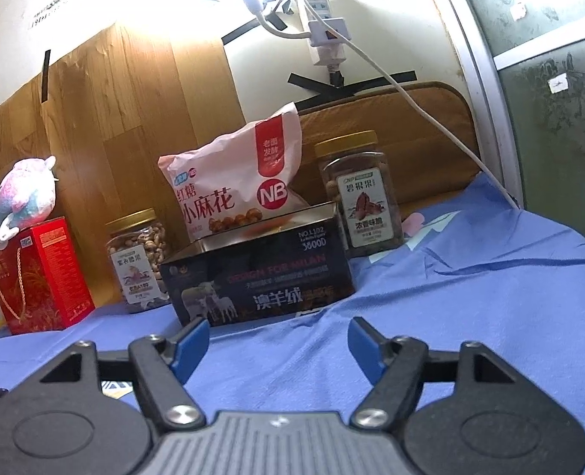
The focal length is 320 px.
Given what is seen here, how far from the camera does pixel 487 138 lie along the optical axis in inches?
18.71

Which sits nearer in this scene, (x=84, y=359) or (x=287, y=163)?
(x=84, y=359)

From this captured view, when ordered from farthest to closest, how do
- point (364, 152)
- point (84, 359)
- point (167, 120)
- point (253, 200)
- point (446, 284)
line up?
point (167, 120) > point (253, 200) > point (364, 152) > point (446, 284) > point (84, 359)

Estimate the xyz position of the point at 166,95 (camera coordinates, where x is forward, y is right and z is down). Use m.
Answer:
(0.483, -0.214, -0.248)

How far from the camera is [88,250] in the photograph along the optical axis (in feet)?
1.795

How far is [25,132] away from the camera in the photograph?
19.41 inches

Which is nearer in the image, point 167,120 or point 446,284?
point 446,284

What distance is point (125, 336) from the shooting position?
0.354 m

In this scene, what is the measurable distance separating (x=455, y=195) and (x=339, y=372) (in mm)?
417

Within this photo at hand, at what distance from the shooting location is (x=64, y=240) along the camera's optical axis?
493mm

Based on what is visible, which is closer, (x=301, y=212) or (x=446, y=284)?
(x=446, y=284)

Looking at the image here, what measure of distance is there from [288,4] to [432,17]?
0.893 ft

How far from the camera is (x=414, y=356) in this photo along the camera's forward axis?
0.079 metres

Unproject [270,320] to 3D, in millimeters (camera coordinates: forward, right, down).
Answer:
(315, -22, 84)

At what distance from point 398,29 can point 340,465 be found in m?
0.619

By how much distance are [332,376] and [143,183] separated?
47.5 centimetres

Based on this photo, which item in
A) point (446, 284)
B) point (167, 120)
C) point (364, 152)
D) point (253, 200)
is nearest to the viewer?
point (446, 284)

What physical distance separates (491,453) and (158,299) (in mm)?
499

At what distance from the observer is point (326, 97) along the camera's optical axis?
486mm

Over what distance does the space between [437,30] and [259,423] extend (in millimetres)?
651

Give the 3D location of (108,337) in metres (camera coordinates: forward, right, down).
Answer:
(0.359, -0.243, 0.132)

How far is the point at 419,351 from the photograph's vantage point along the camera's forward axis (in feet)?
0.270

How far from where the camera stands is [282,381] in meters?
0.201
